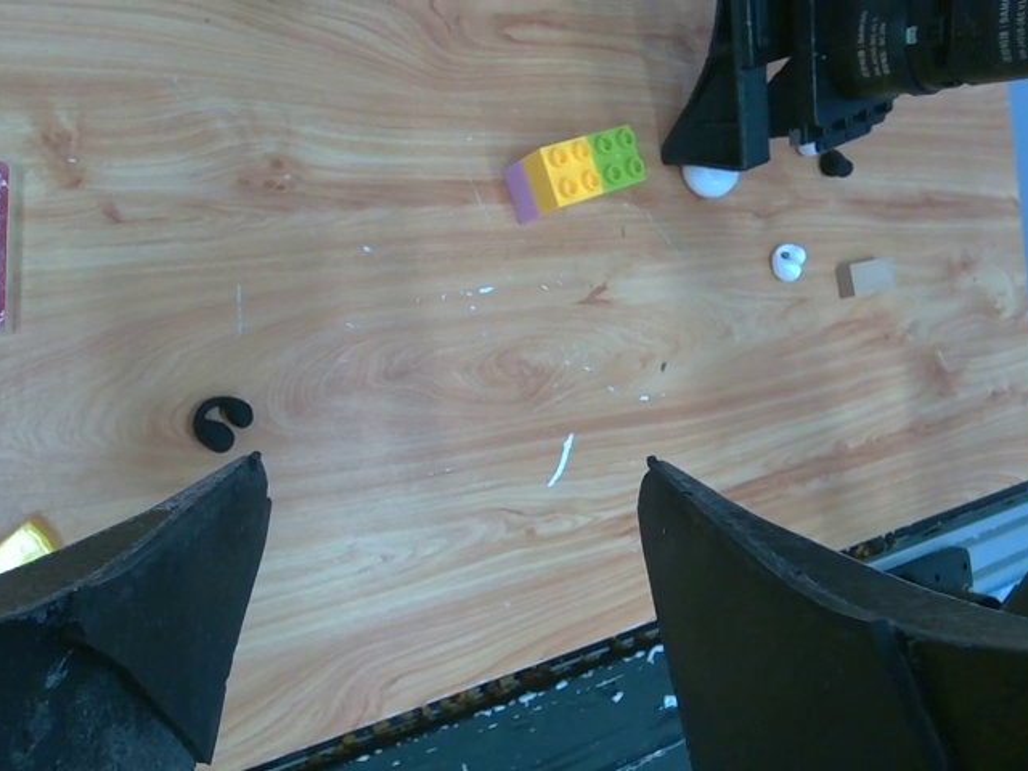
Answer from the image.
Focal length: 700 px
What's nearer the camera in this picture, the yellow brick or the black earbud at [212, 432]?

The black earbud

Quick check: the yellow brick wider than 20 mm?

Yes

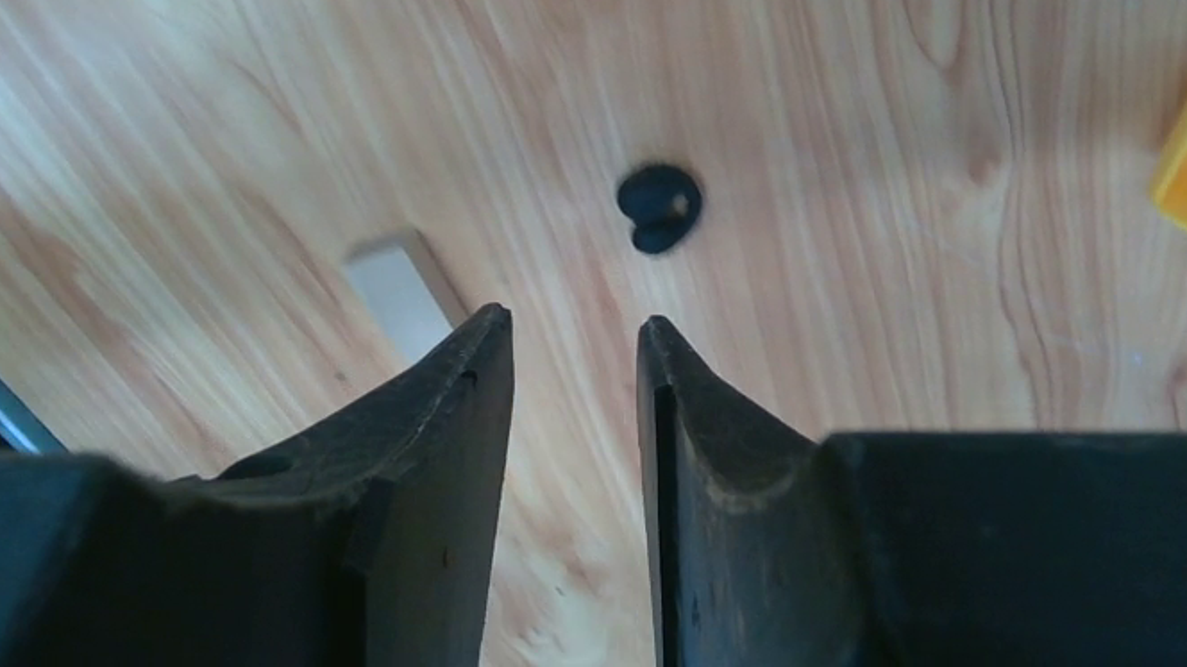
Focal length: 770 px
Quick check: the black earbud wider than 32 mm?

No

